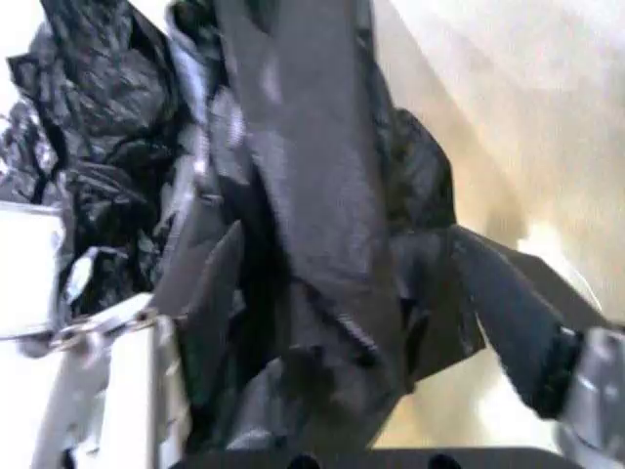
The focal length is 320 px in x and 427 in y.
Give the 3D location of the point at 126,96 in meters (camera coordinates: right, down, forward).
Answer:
(-0.393, -0.228, 0.671)

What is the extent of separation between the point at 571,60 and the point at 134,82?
0.745 metres

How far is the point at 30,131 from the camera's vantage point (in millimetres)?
663

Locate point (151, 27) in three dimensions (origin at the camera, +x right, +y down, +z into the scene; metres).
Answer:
(-0.336, -0.335, 0.666)

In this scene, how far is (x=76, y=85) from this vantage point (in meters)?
0.648

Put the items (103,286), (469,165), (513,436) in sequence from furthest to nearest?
1. (103,286)
2. (469,165)
3. (513,436)

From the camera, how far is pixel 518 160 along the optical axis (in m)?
0.343

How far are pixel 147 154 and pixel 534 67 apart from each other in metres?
0.729

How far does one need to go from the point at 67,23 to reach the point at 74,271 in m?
0.376

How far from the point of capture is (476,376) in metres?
0.327

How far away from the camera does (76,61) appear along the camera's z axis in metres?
0.644

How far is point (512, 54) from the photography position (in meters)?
0.371

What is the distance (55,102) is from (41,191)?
0.483 ft

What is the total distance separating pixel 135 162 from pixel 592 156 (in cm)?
79.0

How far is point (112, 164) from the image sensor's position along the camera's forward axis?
0.697 m

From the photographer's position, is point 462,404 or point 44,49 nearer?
point 462,404

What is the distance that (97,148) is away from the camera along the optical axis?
679mm

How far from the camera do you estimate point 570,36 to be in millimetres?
335

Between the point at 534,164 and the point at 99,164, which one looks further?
the point at 99,164

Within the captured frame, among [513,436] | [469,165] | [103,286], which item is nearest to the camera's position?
[513,436]

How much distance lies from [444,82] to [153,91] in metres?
0.592

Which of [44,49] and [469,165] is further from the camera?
[44,49]

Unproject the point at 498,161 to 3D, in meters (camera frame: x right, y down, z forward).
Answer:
(0.214, -0.065, 0.356)
